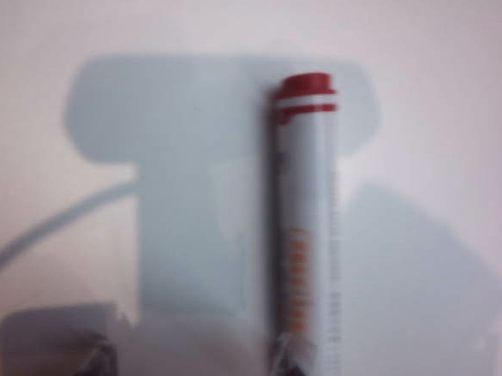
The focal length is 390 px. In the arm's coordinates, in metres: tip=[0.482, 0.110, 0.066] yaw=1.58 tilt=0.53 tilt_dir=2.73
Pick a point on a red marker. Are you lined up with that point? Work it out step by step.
Red marker: at (305, 229)
Going straight down, the gripper lands at: (186, 310)
Error right in the picture ≈ 0.031 m
Error up in the picture ≈ 0.028 m
Picture right, in the arm's axes = (cos(yaw), sin(yaw)) = (cos(1.58), sin(1.58)) = (-0.009, 1.000)
Picture up, in the arm's axes = (-sin(yaw), cos(yaw)) = (-1.000, -0.009)
Move = error right · picture right + error up · picture up = 0.031 · (-0.009, 1.000) + 0.028 · (-1.000, -0.009) = (-0.028, 0.031) m
New position = tip + move = (0.482, 0.110) + (-0.028, 0.031) = (0.454, 0.141) m
Length of the move = √((-0.028)² + 0.031²) = 0.042 m
Lined up (within 0.02 m)? 0.042 ≥ 0.02, so no
